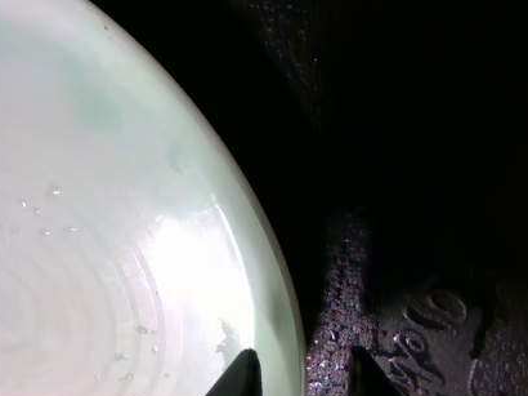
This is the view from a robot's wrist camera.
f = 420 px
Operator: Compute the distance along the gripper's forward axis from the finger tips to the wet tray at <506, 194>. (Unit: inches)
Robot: 0.5 inches
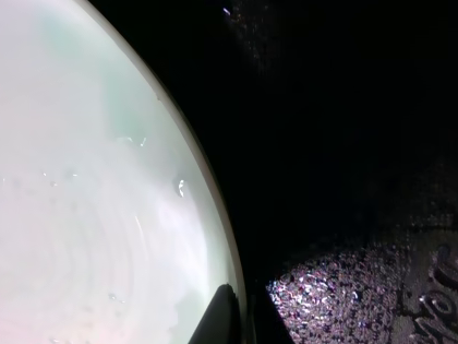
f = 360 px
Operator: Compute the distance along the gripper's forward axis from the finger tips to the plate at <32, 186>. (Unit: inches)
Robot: 1.1 inches
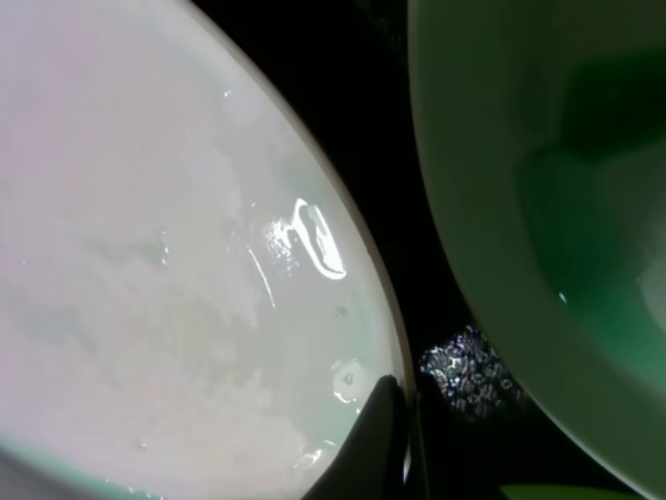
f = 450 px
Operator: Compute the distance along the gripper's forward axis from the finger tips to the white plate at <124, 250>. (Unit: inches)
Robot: 0.9 inches
